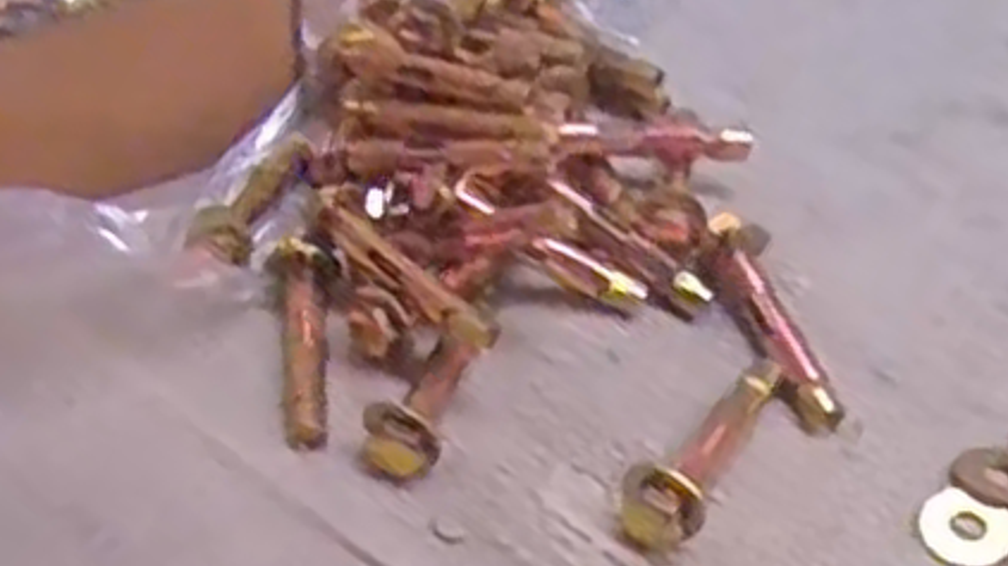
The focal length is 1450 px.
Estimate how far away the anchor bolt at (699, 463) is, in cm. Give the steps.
Edge pixels: (762, 360), (650, 557)
Actual span ≈ 5.4 cm
Span in the image = sqrt((762 - 650)^2 + (557 - 360)^2) = 227 px
Distance = focal length * actual span / span in the image = 1450 * 5.4 / 227 = 34.5 cm
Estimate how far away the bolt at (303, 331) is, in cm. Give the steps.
Edge pixels: (302, 236), (302, 450)
Actual span ≈ 5.4 cm
Span in the image = 450 - 236 = 214 px
Distance = focal length * actual span / span in the image = 1450 * 5.4 / 214 = 36.6 cm
